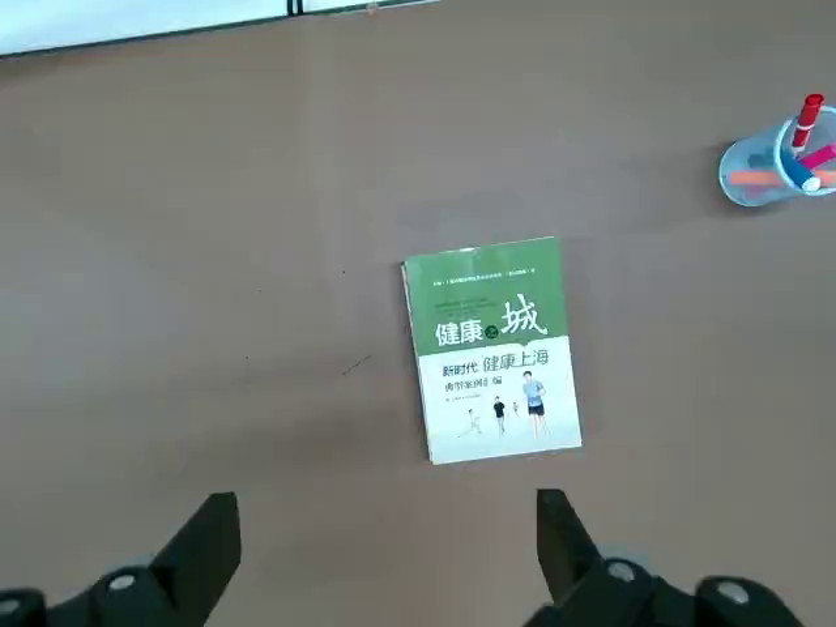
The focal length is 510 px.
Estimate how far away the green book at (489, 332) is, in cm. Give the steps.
Physical size ≈ 23.9 cm
Opposite edges: (478, 247), (506, 454)
Apparent size = √((506 − 478)² + (454 − 247)²) = 209 px
Distance from the camera = focal length × physical size ÷ apparent size = 510 × 23.9 ÷ 209 = 58.3 cm
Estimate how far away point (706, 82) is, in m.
0.607
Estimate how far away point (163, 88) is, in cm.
59.4
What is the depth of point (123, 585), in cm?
9.7
